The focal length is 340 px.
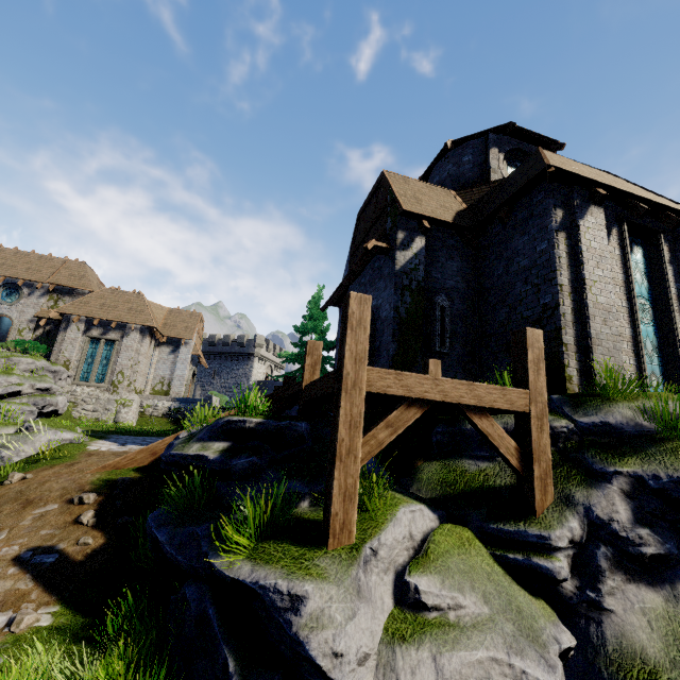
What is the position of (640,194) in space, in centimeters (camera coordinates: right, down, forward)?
(810, -391, 917)

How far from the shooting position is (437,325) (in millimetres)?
10453

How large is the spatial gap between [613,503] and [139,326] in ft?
99.3

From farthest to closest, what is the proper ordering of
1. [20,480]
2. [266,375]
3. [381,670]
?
1. [266,375]
2. [20,480]
3. [381,670]

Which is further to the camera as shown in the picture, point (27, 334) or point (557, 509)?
point (27, 334)

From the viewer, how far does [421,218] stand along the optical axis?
10.8m

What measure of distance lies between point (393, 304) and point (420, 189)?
5575 mm

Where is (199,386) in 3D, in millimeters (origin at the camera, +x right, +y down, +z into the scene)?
(-21816, 7162, 52688)

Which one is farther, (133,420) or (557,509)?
(133,420)

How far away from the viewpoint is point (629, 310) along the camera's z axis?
345 inches

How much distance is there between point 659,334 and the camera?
30.0 feet

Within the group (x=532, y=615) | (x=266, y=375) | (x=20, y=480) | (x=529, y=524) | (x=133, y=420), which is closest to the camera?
(x=532, y=615)

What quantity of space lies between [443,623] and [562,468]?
118 inches

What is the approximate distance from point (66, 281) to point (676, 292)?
127ft

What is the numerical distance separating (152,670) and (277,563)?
6.61 feet

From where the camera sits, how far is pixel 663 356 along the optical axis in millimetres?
8992

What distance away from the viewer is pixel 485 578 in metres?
4.28

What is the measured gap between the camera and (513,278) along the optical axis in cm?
973

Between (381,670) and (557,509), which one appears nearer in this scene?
(381,670)

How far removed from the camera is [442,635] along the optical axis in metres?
3.56

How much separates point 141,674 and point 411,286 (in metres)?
9.58

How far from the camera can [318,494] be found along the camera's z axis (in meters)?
5.06

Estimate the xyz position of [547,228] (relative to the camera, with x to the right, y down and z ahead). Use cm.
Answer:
(539, -288, 882)
